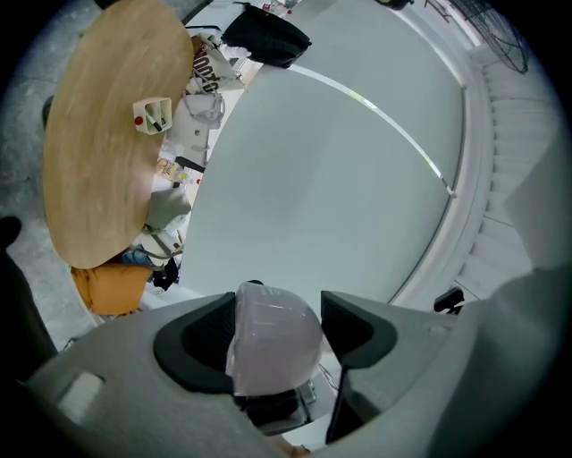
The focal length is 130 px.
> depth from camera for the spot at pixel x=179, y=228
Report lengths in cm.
76.8
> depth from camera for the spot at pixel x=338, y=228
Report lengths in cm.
84.6
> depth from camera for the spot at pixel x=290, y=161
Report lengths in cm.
73.0
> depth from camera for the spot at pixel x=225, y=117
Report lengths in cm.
62.4
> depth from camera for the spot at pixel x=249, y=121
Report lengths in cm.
65.6
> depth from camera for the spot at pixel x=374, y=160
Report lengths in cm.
73.7
